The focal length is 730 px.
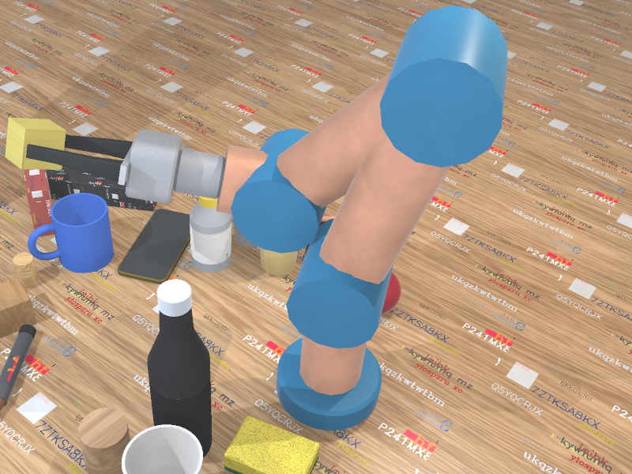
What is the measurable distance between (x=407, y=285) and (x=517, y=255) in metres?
0.189

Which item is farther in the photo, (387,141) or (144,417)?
(144,417)

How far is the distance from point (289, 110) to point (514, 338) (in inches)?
24.33

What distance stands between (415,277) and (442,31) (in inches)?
20.26

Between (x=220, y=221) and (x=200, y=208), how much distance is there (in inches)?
1.23

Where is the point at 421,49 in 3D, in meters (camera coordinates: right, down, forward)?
(0.079, -0.140, 0.547)

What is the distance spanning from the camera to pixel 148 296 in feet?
3.143

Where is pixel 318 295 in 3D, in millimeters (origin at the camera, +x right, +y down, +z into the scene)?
(3, 57, 702)

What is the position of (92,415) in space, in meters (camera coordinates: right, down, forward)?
(-0.220, 0.176, 0.720)

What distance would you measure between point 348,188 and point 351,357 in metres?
0.202

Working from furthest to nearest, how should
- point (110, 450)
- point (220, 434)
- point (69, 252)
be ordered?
point (69, 252), point (220, 434), point (110, 450)

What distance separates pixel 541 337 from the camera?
0.957 m

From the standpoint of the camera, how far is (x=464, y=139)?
1.834ft

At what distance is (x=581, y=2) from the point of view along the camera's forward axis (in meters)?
1.854

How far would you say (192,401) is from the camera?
2.328 feet

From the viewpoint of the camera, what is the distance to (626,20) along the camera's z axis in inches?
70.52

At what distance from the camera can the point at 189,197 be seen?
112.3 centimetres

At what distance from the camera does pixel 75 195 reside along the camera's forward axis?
0.979 metres

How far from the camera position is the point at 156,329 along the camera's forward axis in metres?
0.917

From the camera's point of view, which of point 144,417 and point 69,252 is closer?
point 144,417

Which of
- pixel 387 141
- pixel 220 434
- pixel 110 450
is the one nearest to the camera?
pixel 387 141

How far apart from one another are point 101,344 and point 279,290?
0.240m
